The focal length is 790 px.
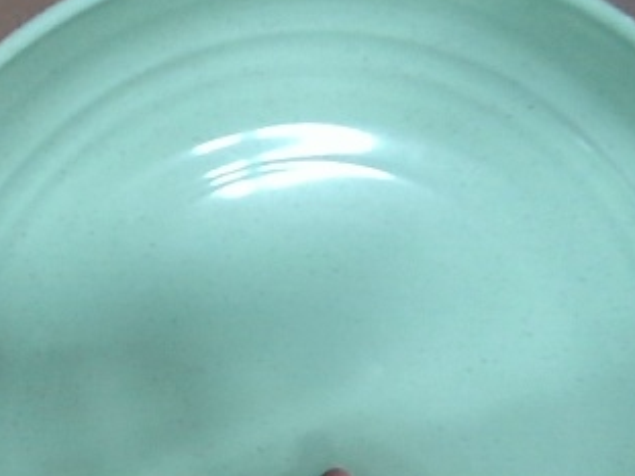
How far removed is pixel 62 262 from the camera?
161mm

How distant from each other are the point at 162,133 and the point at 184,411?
0.059 meters

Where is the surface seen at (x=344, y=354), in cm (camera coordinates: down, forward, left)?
(2.5, 16.9, -0.6)

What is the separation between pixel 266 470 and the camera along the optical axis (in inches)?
6.65

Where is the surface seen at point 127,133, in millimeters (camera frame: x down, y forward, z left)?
(-21, 160, 39)

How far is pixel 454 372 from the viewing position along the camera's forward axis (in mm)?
172

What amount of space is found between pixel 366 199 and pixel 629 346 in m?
0.065

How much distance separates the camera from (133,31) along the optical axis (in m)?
0.148

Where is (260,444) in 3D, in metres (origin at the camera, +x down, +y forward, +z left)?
(0.045, 0.168, 0.012)

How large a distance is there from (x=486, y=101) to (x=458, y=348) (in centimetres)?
5.2

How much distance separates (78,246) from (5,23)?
0.158ft

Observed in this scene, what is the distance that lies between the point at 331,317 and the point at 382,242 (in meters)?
0.019

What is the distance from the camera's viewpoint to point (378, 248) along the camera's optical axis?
0.169 metres

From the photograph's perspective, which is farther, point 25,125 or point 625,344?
point 625,344

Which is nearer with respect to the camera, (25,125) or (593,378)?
(25,125)

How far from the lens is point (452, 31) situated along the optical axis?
0.159 m

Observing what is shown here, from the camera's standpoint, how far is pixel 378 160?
6.59 inches

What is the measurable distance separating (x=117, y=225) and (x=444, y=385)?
0.078 m

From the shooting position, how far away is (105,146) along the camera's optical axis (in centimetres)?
15.9

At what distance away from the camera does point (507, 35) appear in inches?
6.18
